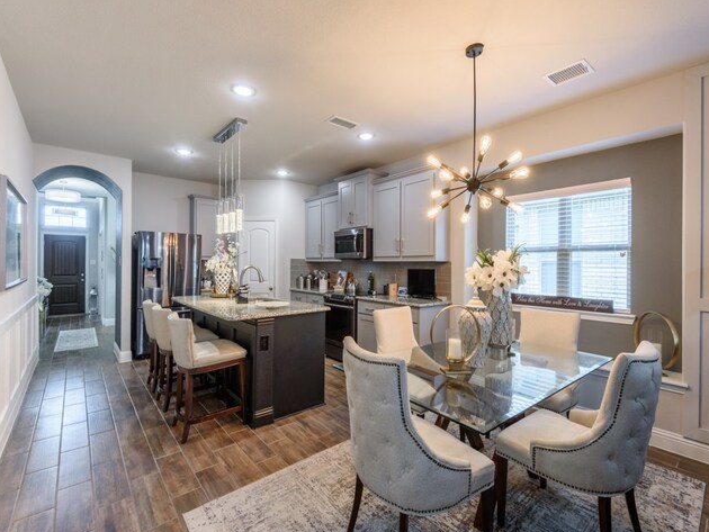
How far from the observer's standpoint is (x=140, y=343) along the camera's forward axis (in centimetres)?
472

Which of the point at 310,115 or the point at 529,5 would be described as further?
the point at 310,115

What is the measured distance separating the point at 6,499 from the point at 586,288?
180 inches

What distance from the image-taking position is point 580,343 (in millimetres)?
3273

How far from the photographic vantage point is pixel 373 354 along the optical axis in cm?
138

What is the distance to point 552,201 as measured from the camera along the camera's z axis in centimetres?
353

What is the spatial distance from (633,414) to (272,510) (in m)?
1.85

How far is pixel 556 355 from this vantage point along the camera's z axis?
240 cm

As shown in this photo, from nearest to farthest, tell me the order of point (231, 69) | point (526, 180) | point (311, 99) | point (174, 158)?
point (231, 69) → point (311, 99) → point (526, 180) → point (174, 158)

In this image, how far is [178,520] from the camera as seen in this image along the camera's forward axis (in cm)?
182

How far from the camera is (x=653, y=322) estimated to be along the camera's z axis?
2860 mm

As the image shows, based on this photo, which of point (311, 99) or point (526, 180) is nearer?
point (311, 99)

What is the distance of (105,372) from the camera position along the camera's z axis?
13.7ft

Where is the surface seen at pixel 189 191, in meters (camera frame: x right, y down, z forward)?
(-2.81, -1.26, 5.85)

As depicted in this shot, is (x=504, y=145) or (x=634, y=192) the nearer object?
(x=634, y=192)

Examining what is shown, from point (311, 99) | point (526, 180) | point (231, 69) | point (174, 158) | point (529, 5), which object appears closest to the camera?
point (529, 5)

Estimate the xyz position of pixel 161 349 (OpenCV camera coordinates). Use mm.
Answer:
(-1763, 761, 3135)

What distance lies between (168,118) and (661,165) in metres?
4.46

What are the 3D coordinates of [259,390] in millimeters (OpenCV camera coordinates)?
(-801, 1051, 2886)

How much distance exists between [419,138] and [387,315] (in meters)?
2.22

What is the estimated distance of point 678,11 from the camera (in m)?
1.93

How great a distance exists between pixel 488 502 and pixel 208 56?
311 centimetres

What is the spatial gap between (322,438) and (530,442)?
1612 mm
